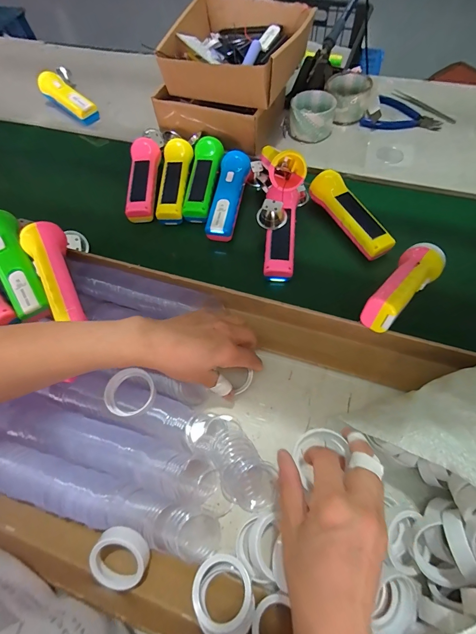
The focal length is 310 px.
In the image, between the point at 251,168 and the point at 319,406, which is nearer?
the point at 319,406

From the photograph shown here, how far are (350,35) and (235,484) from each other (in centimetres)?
156.6

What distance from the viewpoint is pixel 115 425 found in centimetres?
35.3

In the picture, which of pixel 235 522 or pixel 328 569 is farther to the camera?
pixel 235 522

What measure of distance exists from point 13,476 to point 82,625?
0.169 meters

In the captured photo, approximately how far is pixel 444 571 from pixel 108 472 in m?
0.335

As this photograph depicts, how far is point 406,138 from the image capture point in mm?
579

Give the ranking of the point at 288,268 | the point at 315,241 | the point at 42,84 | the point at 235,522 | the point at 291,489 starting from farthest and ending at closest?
1. the point at 42,84
2. the point at 315,241
3. the point at 288,268
4. the point at 235,522
5. the point at 291,489

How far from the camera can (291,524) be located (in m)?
0.229

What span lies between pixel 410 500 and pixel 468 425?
117 millimetres

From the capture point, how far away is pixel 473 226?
48.3 centimetres

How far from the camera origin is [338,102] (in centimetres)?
58.2

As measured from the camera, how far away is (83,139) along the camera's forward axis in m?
0.670

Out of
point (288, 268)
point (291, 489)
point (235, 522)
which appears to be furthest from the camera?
point (288, 268)

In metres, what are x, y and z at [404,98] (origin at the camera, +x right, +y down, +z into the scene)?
(0.347, -0.454, 0.639)

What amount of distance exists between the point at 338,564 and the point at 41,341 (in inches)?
11.38

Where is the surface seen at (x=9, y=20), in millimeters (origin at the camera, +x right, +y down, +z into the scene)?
(-1186, -1537, 1594)

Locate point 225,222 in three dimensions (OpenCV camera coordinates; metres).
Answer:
(-0.020, -0.145, 0.474)

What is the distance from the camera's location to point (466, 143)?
56.5cm

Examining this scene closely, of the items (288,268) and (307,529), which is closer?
(307,529)

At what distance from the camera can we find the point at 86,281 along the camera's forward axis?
426mm

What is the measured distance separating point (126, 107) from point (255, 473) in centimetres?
77.9

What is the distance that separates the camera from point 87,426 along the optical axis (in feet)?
1.154
